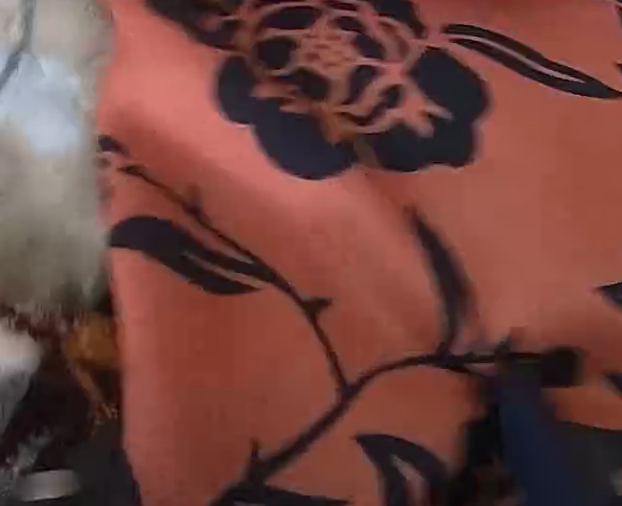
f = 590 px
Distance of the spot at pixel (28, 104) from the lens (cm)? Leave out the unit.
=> 14.5
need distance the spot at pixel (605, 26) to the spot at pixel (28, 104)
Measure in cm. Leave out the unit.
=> 17.1
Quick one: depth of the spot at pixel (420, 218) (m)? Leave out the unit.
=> 0.115
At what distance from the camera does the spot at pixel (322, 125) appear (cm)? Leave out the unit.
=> 12.2
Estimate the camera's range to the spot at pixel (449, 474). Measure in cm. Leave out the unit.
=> 9.8
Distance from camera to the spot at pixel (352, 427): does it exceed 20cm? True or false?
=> false
